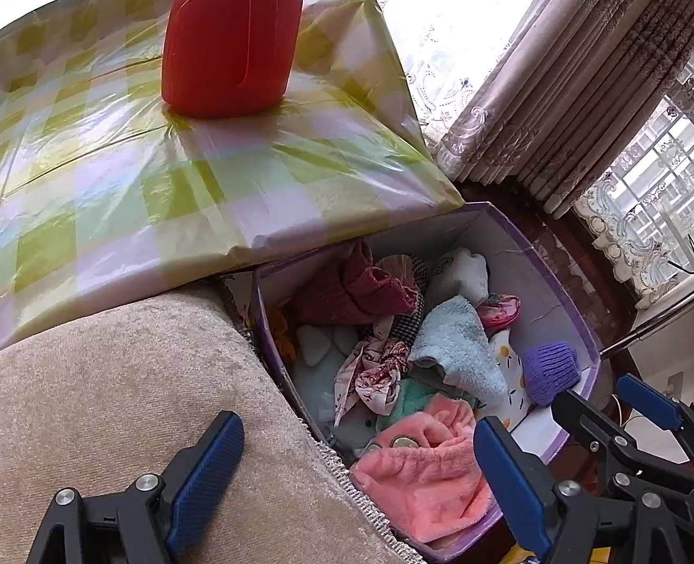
Does the photo show a light blue towel? Yes or no?
Answer:
yes
Tell me the distance from the viewpoint to the pink fluffy towel.
Answer:
198 mm
camera distance: the spot at <526, 303> less than the beige cushion at <98, 413>? Yes or no?
Answer:
no
Let me check the distance from the spot at <421, 134> to the spot at <134, 390>.
Answer:
358 mm
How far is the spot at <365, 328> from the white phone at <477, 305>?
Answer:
no white phone in this image
Give the pixel coordinates of a purple knit sock.
Answer:
<549, 368>
